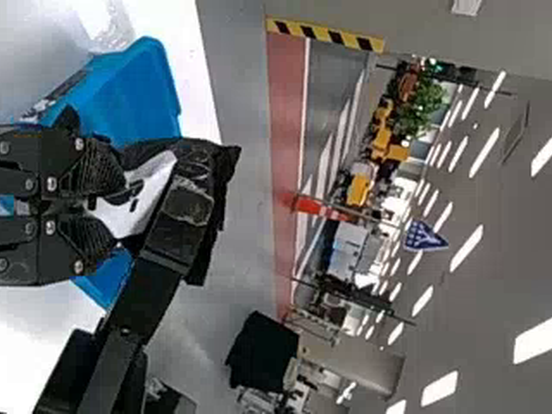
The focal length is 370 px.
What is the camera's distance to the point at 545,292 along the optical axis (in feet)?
11.604

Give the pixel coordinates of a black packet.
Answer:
(199, 185)

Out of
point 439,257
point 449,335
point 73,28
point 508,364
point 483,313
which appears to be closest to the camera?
point 73,28

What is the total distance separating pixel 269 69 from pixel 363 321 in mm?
6545

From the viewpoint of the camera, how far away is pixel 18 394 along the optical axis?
45.8 centimetres

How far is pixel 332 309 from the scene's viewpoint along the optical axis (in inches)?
312.14

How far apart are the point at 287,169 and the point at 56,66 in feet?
12.878

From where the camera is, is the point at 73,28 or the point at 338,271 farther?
the point at 338,271

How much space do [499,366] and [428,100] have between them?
7462 mm

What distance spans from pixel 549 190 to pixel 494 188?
144.8 centimetres

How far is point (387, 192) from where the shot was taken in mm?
9374

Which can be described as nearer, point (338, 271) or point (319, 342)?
point (319, 342)

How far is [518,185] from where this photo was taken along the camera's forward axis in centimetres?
493.3

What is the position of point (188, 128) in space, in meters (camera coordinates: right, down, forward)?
(-0.152, -0.136, 0.636)

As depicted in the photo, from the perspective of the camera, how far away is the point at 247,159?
10.170 feet

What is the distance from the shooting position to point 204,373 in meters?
3.841

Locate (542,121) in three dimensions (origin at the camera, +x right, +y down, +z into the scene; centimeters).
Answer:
(338.8, -109.6, 506.3)

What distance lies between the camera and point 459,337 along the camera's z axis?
4776 mm
